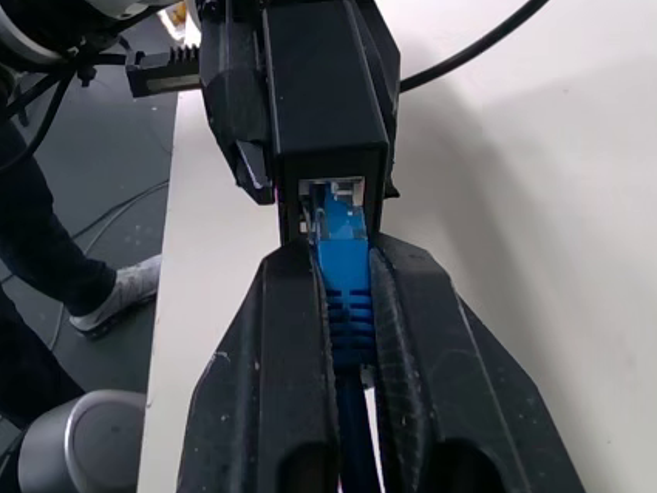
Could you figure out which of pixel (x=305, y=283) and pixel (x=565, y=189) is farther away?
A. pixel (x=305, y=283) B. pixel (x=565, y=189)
B

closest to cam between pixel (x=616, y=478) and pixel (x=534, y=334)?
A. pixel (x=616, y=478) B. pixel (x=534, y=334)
A

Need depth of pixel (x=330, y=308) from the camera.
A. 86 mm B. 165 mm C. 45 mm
A

